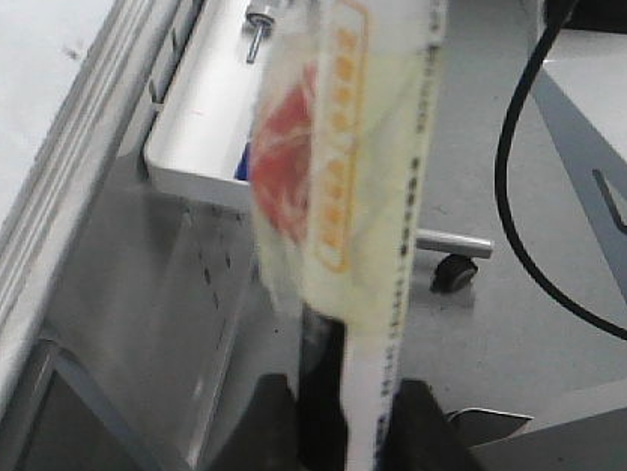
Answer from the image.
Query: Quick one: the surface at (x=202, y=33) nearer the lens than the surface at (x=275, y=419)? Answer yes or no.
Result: No.
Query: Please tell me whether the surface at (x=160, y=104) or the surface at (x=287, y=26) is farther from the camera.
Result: surface at (x=160, y=104)
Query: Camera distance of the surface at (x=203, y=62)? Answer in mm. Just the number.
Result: 476
